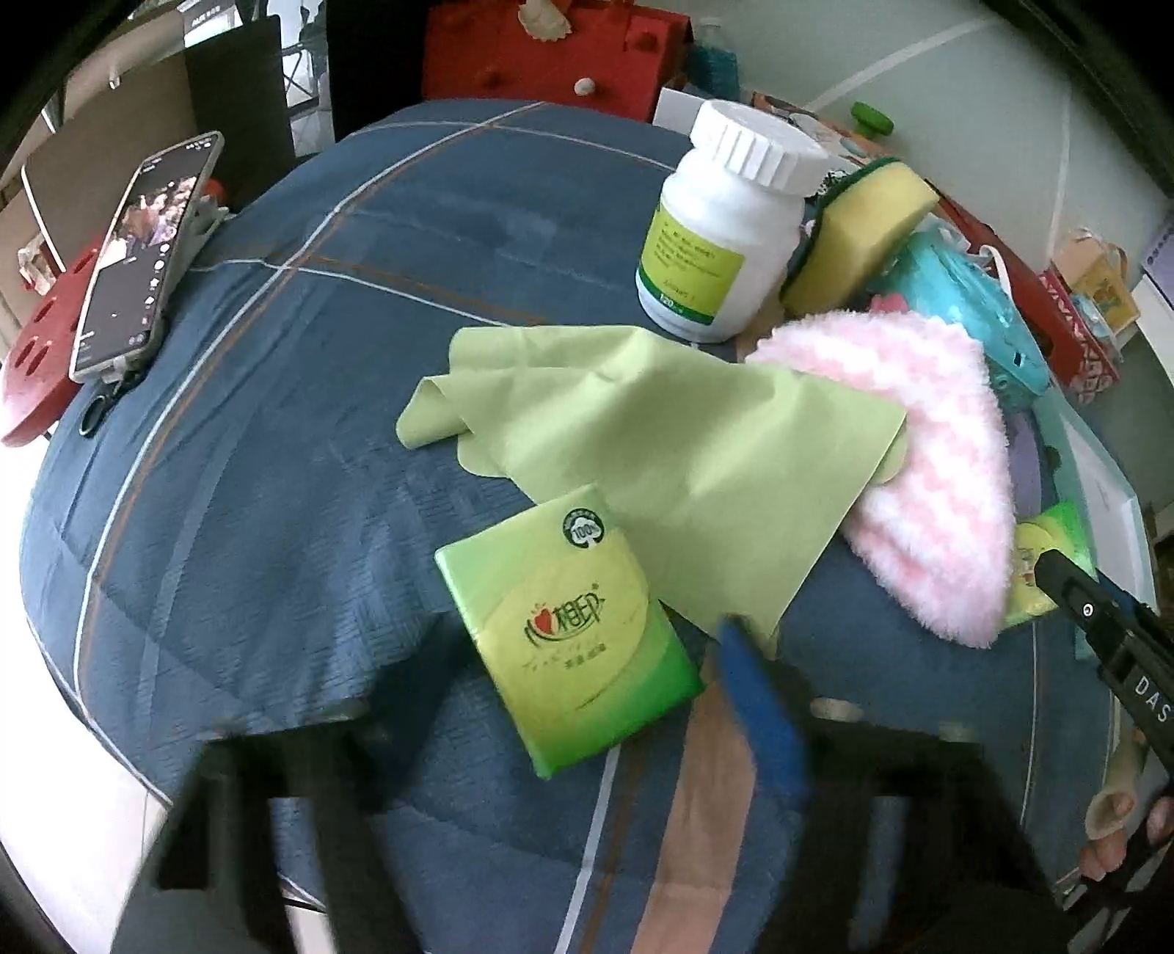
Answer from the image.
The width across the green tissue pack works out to 0.045 m.
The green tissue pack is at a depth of 0.103 m.
